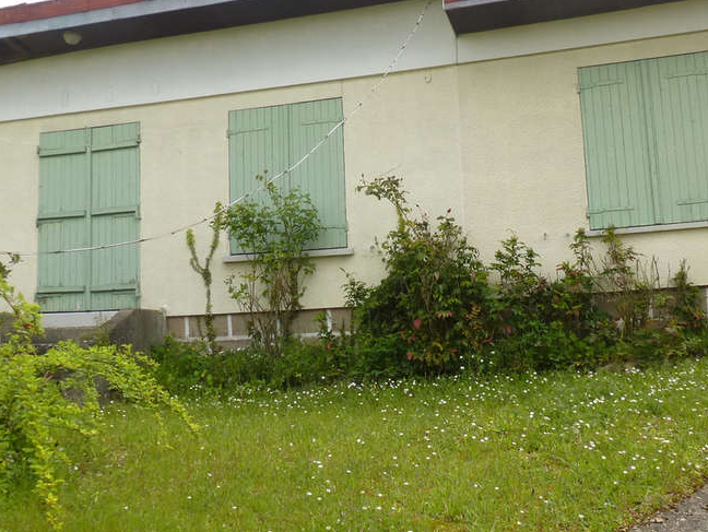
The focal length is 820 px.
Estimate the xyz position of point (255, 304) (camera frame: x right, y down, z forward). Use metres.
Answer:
(-1.08, 0.42, 9.03)

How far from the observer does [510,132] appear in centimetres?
866

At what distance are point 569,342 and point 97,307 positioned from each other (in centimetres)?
533

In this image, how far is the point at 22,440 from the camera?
4449 mm

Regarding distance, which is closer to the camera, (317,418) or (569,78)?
(317,418)

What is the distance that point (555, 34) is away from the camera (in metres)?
8.60

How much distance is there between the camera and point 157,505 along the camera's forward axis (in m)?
4.36

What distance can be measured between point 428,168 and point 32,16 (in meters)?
5.02

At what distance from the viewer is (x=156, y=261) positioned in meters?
9.52

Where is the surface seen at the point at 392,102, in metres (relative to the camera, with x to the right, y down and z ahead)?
(0.43, -1.80, 9.01)

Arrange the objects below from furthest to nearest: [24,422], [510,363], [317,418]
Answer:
[510,363] → [317,418] → [24,422]

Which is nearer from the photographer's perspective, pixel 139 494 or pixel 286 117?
pixel 139 494

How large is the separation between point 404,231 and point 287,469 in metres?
3.95

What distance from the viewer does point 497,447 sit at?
5.39 metres

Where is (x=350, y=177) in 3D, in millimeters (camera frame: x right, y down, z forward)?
(-42, -979, 9068)

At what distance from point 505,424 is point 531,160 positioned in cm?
363

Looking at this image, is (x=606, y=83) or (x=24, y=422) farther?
(x=606, y=83)

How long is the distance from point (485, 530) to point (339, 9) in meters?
6.76

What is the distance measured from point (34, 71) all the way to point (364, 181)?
4.55 metres

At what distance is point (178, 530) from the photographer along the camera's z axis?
3938 mm

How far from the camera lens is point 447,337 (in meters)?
8.04

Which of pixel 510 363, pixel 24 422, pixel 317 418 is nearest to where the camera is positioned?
pixel 24 422

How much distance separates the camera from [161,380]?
8.71 m
